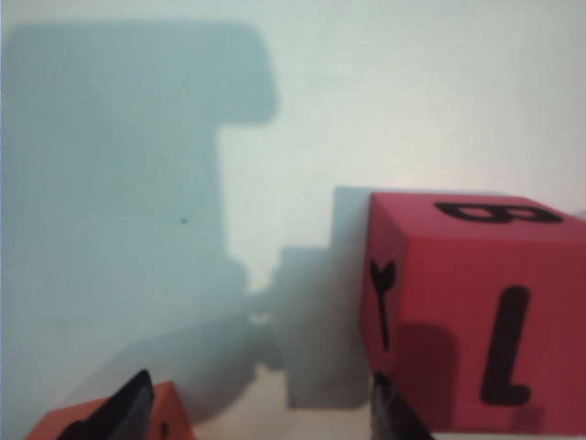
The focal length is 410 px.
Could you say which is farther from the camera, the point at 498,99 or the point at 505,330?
the point at 498,99

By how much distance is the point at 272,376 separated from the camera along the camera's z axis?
16.1 centimetres

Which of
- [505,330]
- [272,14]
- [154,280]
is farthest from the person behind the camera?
[154,280]

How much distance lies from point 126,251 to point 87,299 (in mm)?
24

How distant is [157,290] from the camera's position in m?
0.153

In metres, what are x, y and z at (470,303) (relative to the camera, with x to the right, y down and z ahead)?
(0.039, 0.019, 0.097)

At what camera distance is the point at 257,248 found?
0.149 metres

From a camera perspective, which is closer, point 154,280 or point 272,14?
point 272,14

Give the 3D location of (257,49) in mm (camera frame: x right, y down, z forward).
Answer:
(-14, -55, 133)

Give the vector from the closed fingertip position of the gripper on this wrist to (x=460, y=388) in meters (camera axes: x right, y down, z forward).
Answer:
(0.048, 0.003, 0.007)

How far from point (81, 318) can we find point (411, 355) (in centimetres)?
12.2

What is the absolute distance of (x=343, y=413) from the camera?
0.542ft

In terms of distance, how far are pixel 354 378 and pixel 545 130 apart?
0.111 m

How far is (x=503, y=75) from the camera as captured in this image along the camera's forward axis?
134 mm

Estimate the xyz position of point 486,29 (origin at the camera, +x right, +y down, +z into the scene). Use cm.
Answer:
(5.8, -6.0, 13.1)

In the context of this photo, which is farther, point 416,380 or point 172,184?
point 172,184

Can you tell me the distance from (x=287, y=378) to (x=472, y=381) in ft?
0.260

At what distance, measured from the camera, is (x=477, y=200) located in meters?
0.136

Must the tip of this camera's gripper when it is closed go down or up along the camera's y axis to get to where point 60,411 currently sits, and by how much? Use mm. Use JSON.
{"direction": "down", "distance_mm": 36}

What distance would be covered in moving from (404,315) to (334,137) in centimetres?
6.7

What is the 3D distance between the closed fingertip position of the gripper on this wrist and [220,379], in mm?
74

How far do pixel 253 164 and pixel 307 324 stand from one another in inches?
2.46

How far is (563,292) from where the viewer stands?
9.6cm

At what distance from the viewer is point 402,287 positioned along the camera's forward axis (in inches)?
3.79

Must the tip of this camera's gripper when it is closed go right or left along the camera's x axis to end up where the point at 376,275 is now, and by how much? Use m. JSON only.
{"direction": "right", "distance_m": 0.032}

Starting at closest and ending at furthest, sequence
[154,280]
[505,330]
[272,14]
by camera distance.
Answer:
1. [505,330]
2. [272,14]
3. [154,280]

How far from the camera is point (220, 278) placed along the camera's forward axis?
0.498 ft
